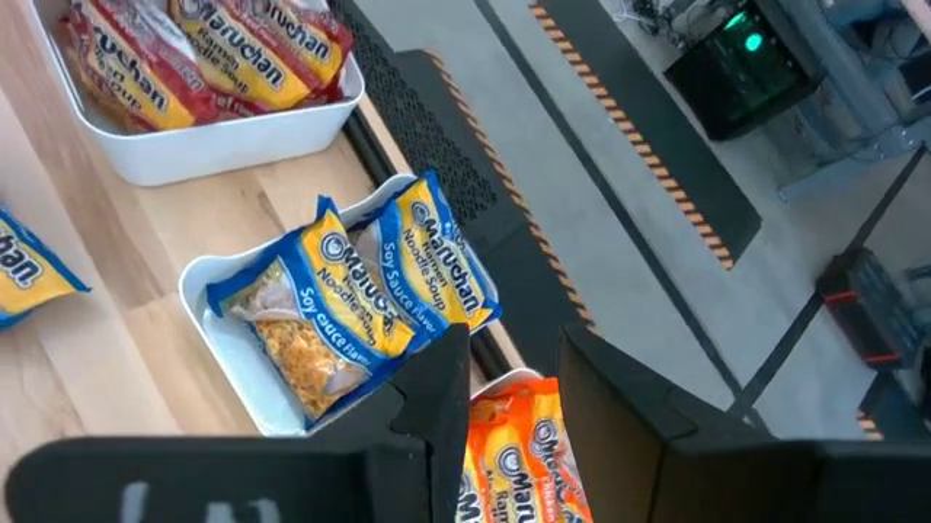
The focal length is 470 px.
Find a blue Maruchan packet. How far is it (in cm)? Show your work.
Location: (335, 333)
Edge pixels: (267, 355), (368, 276)
Apparent size = sqrt((368 - 267)**2 + (355 - 276)**2) = 128 px
Actual size ~ 9.2 cm
Distance = focal length * actual size / apparent size = 470 * 9.2 / 128 = 33.8 cm
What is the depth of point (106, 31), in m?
0.300
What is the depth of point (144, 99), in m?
0.311
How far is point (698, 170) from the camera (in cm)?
220.3
